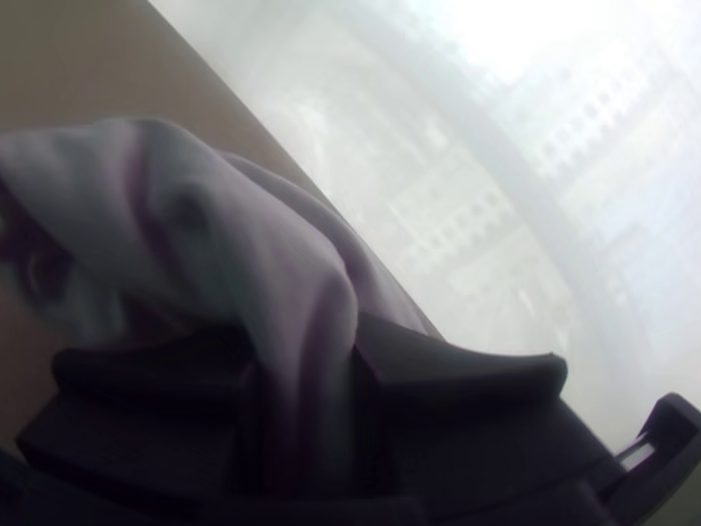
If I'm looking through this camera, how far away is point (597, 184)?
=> 0.426 metres
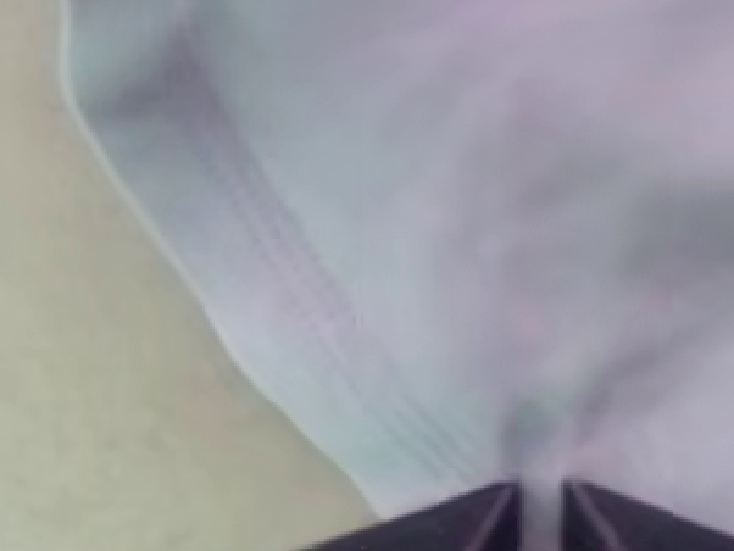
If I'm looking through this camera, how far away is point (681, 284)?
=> 0.102 metres
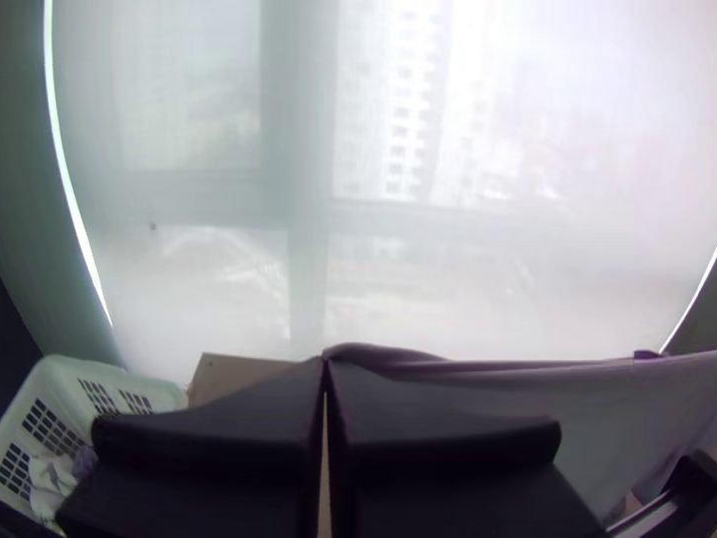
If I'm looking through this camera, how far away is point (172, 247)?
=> 0.692 metres
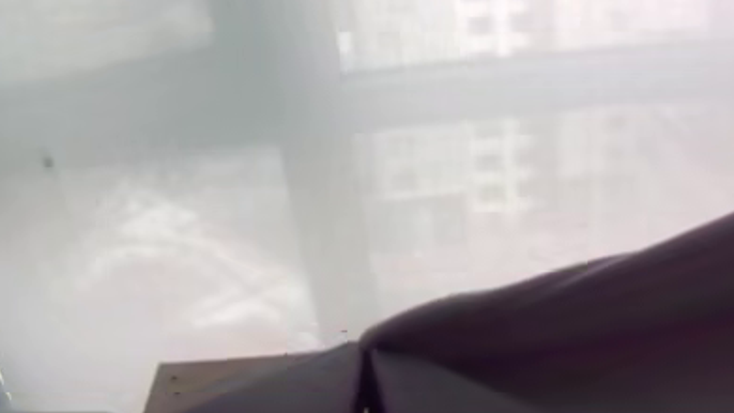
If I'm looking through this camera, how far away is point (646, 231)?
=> 0.826 metres
